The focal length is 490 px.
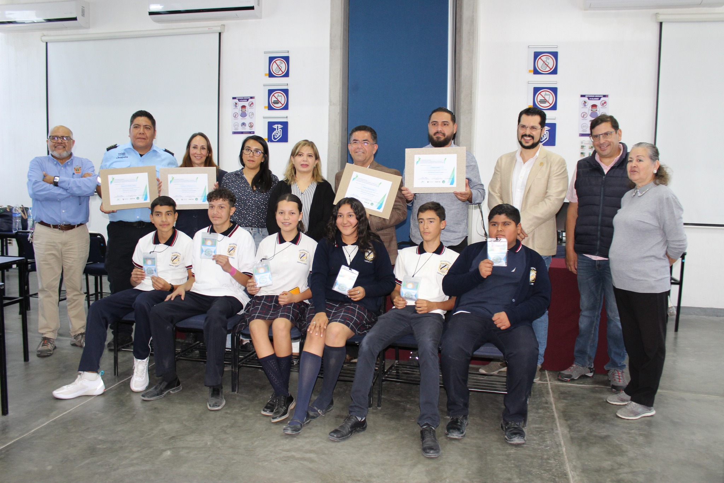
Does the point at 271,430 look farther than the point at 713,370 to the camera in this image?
No

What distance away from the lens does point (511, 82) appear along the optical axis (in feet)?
17.5

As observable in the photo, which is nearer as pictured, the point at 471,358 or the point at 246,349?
the point at 471,358

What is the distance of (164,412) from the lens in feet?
9.41

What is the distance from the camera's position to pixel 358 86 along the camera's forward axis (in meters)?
5.70

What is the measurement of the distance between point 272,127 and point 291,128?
24 centimetres

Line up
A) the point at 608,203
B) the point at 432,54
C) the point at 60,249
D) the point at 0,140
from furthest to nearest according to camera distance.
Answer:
the point at 0,140 → the point at 432,54 → the point at 60,249 → the point at 608,203

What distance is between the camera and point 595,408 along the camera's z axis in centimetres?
298

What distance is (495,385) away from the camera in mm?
3299

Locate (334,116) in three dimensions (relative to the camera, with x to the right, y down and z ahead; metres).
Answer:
(-0.32, -1.45, 5.67)

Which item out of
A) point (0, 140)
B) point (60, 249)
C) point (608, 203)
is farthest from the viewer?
point (0, 140)

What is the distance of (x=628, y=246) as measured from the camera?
282 cm

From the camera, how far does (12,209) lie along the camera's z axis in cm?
623

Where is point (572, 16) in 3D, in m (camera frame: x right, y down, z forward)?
(2.26, -2.41, 5.22)

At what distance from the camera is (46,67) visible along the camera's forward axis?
6.46 metres

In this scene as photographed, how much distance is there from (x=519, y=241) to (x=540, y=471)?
4.19 feet

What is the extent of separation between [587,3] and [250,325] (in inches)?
187

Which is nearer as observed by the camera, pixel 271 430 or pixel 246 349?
pixel 271 430

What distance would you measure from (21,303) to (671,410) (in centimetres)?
447

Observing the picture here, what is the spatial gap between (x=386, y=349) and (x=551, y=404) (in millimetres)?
1124

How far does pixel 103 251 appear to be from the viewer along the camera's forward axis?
473 centimetres

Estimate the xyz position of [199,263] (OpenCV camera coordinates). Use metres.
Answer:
(-1.09, 0.15, 3.28)

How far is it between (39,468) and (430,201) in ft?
8.72
